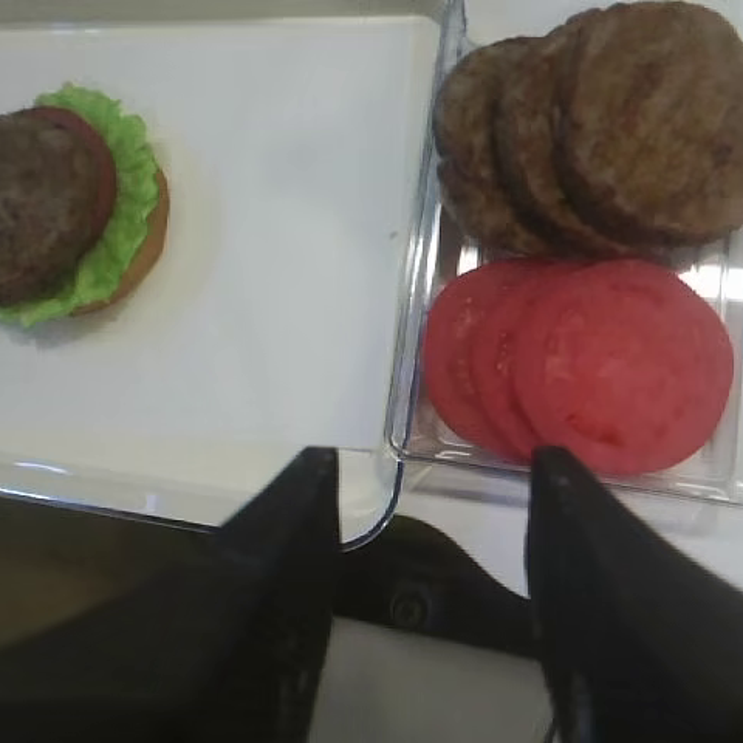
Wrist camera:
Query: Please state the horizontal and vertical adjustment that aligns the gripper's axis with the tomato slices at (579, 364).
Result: Right: 2.1in; down: 1.4in
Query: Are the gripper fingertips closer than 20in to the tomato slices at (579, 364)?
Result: Yes
